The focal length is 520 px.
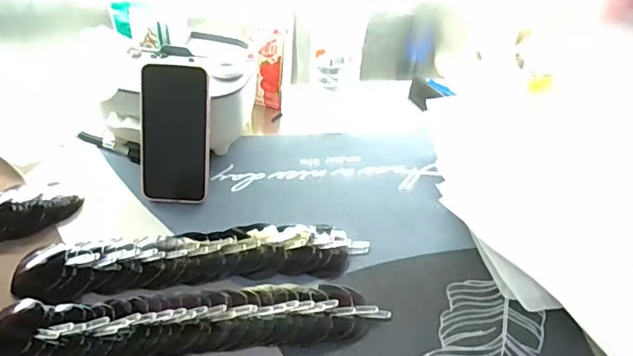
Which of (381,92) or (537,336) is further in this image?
(381,92)

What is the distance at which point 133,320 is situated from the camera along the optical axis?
48.3 cm

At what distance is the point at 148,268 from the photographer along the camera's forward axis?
0.539m

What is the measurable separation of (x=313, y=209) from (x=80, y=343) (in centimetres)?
28.7

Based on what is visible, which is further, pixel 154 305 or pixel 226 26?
pixel 226 26

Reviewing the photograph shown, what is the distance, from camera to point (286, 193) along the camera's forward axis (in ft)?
2.138

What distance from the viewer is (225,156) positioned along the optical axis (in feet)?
2.296

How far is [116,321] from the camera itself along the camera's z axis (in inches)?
18.94

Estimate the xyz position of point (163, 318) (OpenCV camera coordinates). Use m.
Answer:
(-0.144, 0.131, 0.487)

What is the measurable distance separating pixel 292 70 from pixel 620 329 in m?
0.530

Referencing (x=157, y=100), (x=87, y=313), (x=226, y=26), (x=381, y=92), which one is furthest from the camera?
(x=381, y=92)

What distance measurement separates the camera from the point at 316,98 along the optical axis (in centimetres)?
80.4

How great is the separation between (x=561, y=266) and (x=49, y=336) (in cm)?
53.0

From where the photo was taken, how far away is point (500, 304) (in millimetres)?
541

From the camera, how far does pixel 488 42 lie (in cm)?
82.8

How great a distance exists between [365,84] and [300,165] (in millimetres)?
215

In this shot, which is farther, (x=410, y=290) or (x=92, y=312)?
(x=410, y=290)

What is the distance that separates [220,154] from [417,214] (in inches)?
10.69

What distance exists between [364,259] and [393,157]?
0.185 meters

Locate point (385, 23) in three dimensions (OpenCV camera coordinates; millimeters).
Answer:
(108, -244, 821)

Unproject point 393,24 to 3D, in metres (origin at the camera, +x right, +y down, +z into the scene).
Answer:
(0.123, -0.244, 0.825)

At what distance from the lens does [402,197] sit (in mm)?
650

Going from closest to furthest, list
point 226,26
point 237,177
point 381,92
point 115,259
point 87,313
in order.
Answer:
point 87,313 < point 115,259 < point 237,177 < point 226,26 < point 381,92
